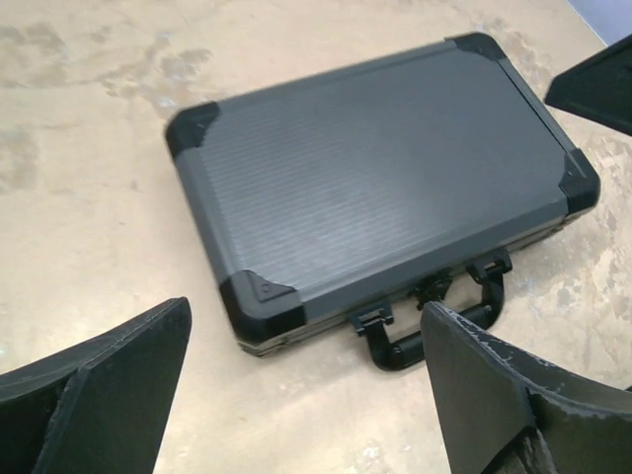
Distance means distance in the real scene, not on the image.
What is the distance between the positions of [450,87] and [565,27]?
330 millimetres

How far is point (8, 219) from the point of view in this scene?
16.13 inches

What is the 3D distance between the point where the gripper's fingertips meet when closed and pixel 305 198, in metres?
0.189

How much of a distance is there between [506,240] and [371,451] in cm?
20.6

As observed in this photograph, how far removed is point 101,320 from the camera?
37.9cm

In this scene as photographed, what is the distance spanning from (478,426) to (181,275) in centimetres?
34.6

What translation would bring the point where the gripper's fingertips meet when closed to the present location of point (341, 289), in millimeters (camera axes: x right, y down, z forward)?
(22, 12, 153)

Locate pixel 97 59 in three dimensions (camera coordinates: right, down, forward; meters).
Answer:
(-0.253, -0.205, 0.495)

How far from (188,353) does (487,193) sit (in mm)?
287

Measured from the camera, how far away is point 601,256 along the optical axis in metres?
0.438

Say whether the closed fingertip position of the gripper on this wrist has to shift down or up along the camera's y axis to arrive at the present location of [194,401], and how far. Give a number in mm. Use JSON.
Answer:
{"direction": "down", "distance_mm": 113}

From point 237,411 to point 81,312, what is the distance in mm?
164

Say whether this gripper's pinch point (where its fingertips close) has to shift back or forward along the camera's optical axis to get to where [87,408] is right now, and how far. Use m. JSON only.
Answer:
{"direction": "back", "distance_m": 0.063}

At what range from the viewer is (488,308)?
1.252ft

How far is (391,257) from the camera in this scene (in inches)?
12.32

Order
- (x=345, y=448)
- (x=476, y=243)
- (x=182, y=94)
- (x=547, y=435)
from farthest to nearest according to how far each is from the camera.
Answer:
(x=182, y=94), (x=345, y=448), (x=476, y=243), (x=547, y=435)

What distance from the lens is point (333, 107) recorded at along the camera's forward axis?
368 mm

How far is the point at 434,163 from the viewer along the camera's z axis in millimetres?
351

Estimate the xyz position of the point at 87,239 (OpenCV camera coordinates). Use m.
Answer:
(-0.217, 0.002, 0.407)

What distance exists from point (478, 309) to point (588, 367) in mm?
123

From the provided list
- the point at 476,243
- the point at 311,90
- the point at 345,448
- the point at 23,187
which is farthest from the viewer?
the point at 23,187

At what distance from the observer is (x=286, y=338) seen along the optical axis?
1.056 ft

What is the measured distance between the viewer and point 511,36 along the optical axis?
561mm

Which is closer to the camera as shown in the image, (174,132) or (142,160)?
(174,132)

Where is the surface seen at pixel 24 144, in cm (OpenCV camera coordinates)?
(-30.2, -9.5, 44.4)

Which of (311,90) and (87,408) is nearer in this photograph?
(87,408)

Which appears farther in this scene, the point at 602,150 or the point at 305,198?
the point at 602,150
